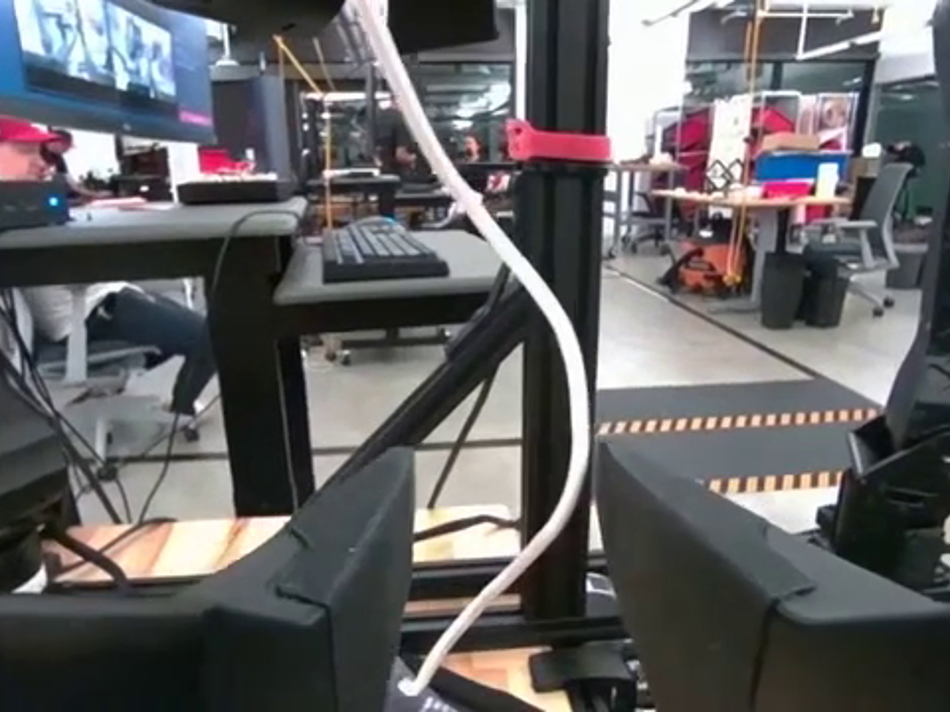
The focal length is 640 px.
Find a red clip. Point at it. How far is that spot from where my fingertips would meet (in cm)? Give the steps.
Where the fingertips would meet: pixel (514, 474), depth ≈ 11.0 cm
Red clip: pixel (559, 143), depth ≈ 32.6 cm
Ahead = object depth - fingertip depth = 32.6 - 11.0 = 21.6 cm
Right of the fingertips ≈ 4.3 cm
Down from the fingertips ≈ -13.0 cm
Distance = sqrt(ahead^2 + right^2 + down^2) = sqrt(21.6^2 + 4.3^2 + (-13.0)^2) = 25.6 cm
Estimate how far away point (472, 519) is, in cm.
54.6
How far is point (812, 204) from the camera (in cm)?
386.7
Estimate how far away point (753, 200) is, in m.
3.83
